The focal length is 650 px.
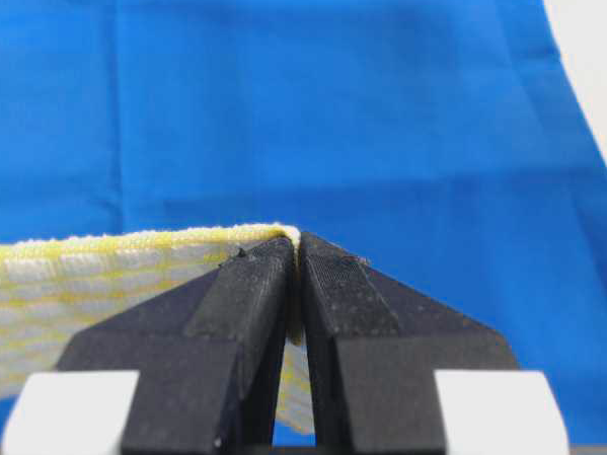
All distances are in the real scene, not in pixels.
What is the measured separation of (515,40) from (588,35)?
50 millimetres

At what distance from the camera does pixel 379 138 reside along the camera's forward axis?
373mm

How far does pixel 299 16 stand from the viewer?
1.321 feet

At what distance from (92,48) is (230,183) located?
11.8cm

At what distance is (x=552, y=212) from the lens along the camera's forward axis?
0.367 meters

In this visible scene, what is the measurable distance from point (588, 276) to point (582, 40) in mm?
163

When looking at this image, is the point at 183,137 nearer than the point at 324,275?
No

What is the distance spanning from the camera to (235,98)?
37.6 cm

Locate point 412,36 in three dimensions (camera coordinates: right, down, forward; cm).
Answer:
(6.9, -12.0, 40.7)

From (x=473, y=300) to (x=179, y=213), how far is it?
0.531 feet

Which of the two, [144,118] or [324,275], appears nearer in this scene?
[324,275]

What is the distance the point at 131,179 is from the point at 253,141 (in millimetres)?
72

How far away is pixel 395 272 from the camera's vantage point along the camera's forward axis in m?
0.341

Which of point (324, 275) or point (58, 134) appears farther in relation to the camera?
point (58, 134)

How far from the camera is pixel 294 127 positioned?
0.374 meters

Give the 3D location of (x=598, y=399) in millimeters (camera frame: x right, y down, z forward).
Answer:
(146, 86, 322)

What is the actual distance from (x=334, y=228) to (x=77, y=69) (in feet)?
0.576

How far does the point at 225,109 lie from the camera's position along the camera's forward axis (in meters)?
0.373

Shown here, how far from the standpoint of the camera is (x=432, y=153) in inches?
14.66

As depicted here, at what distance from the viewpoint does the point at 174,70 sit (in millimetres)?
376

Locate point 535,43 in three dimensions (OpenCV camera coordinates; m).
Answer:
(0.148, -0.118, 0.414)
